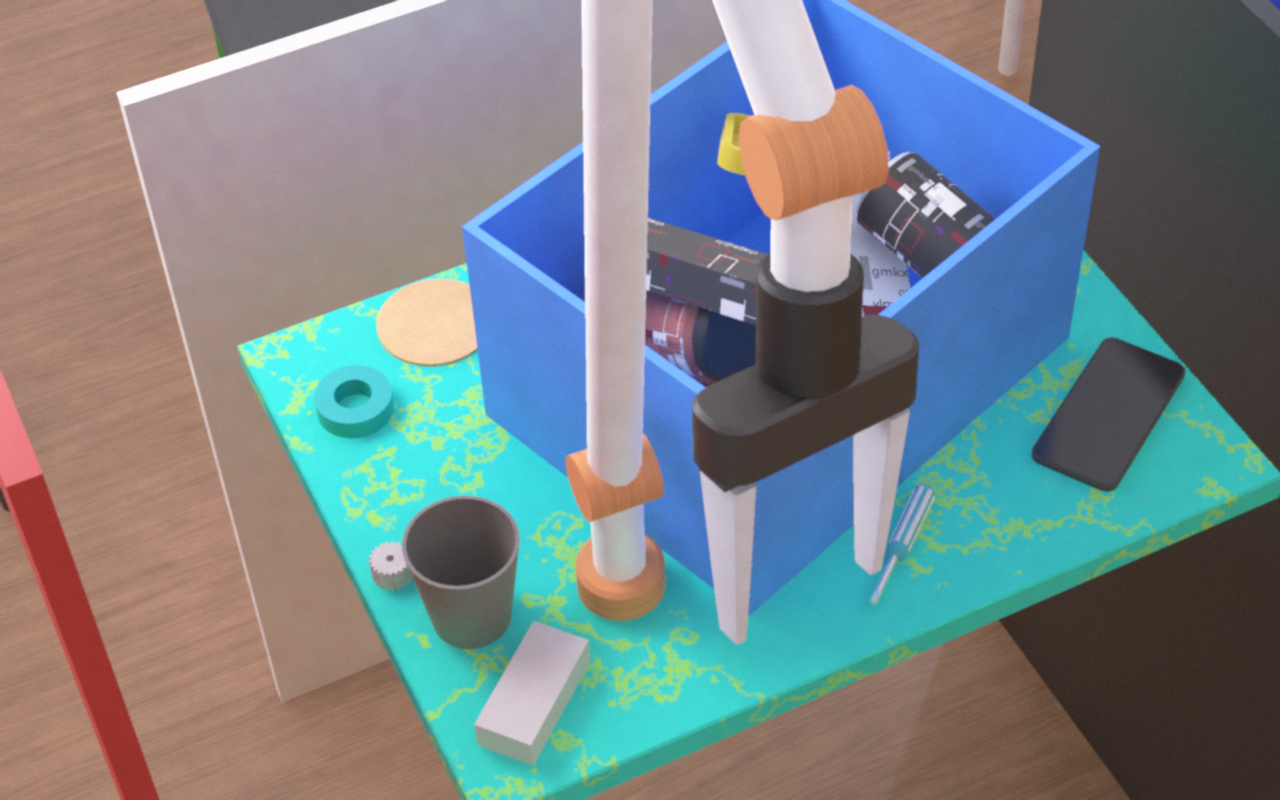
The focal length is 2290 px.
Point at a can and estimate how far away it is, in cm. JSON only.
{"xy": [920, 214], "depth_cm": 181.8}
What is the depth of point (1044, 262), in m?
1.825
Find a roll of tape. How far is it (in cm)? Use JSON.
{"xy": [358, 416], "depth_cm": 189.1}
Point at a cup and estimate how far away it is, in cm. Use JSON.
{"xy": [462, 558], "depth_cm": 177.3}
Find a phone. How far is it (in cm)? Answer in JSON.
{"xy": [1108, 414], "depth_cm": 188.1}
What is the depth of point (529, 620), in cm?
177.3
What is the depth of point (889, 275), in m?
1.876
